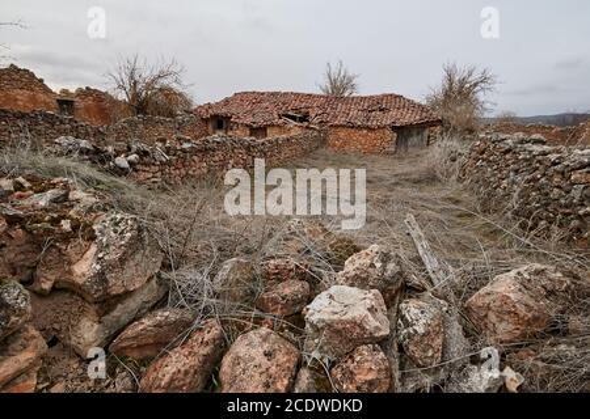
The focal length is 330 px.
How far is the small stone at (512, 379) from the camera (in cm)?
175.2
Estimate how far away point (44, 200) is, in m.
2.49
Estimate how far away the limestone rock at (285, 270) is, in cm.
261.1
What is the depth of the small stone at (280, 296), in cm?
228.5
